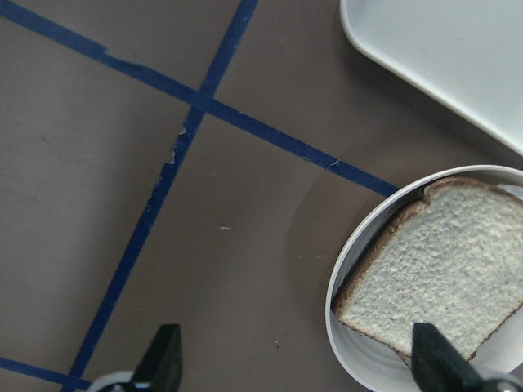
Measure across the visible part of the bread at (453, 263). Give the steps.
Real size ≈ 15.0 cm
Opposite edges: (392, 347), (506, 192)
Apparent size = √((506 - 392)² + (347 - 192)²) = 192 px
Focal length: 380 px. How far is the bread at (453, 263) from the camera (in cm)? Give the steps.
Depth = focal length · real size / apparent size = 380 · 15.0 / 192 = 29.7 cm
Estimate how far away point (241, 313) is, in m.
0.32
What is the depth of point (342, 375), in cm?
36.3
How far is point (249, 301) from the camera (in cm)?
31.4
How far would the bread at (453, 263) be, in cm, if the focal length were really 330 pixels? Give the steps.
Depth = focal length · real size / apparent size = 330 · 15.0 / 192 = 25.8 cm
